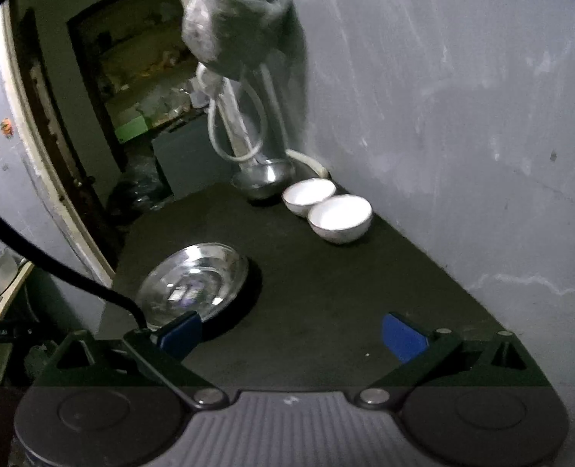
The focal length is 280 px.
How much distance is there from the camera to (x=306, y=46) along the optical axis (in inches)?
15.84

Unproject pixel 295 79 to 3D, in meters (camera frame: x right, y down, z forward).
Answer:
(0.016, -0.318, 0.521)

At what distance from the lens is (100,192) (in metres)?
1.645

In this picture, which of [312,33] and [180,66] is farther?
[180,66]

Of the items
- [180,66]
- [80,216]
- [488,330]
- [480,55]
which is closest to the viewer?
[480,55]

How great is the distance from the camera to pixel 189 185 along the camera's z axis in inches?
51.40

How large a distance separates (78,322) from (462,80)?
1505 mm

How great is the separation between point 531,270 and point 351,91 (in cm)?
31.0

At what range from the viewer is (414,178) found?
29.7cm

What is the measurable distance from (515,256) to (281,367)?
0.779 feet

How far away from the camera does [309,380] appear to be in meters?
0.231

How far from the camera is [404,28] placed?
193 millimetres

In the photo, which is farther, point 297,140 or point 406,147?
point 297,140

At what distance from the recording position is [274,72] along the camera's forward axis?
25.01 inches

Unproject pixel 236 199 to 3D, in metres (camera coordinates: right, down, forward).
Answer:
(-0.112, -0.075, 0.610)

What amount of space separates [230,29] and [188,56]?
5.815 feet

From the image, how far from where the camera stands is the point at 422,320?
0.246 meters

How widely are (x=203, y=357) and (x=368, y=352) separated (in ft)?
0.577

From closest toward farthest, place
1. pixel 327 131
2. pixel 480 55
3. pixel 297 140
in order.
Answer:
pixel 480 55 → pixel 327 131 → pixel 297 140

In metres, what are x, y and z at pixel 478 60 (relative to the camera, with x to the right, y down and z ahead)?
(0.137, -0.128, 0.140)

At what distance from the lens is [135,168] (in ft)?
6.076

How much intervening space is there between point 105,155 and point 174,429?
2.302 meters
